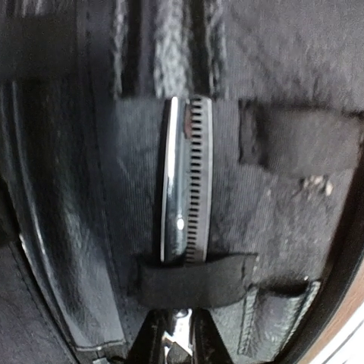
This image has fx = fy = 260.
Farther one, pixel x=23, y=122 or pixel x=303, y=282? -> pixel x=303, y=282
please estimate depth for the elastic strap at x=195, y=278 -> 7.5 centimeters
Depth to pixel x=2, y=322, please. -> 7.6 centimeters
